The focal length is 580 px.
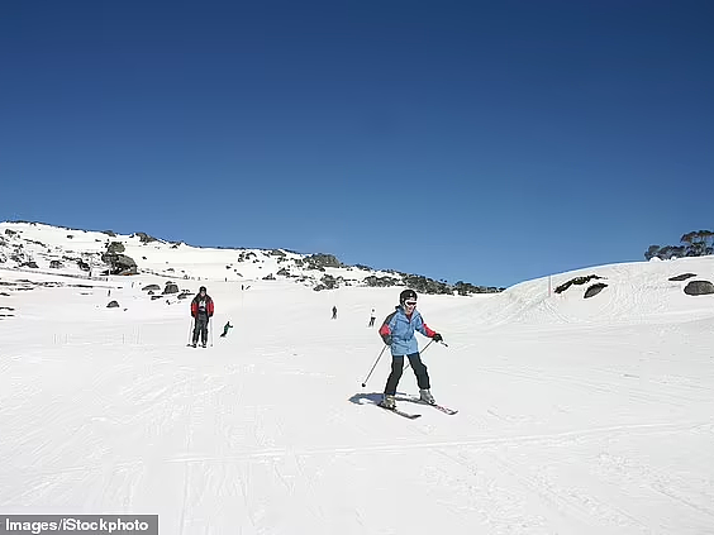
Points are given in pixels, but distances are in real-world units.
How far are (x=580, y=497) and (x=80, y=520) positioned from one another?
13.5 ft

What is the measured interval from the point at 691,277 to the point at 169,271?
196ft

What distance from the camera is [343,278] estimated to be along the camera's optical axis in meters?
77.3

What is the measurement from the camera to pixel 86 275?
57.8 m

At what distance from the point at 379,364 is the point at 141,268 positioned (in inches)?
2526

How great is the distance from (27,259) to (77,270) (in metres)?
6.46

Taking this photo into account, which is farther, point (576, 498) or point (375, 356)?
point (375, 356)

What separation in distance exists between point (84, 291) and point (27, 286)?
3980 millimetres

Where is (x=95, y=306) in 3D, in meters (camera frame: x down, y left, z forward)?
(2.72, 18.10, 39.34)

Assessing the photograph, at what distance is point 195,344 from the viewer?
61.4 ft

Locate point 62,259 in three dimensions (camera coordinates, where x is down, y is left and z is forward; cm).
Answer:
(-89, 3496, 6740)

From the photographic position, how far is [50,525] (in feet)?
14.1

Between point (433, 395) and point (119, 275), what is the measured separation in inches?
2273

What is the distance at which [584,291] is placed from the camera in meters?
33.2

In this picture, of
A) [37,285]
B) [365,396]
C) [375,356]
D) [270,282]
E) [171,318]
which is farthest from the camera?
[270,282]

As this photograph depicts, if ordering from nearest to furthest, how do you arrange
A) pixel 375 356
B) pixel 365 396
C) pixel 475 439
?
pixel 475 439 → pixel 365 396 → pixel 375 356

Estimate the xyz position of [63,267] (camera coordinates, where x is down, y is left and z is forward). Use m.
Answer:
(0.01, 31.86, 61.70)

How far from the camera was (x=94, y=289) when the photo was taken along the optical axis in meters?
47.0

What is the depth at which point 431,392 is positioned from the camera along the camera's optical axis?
394 inches

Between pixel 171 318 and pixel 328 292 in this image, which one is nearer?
pixel 171 318

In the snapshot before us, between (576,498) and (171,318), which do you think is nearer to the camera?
(576,498)

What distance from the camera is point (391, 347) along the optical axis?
8892 millimetres

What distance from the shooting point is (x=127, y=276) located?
199ft
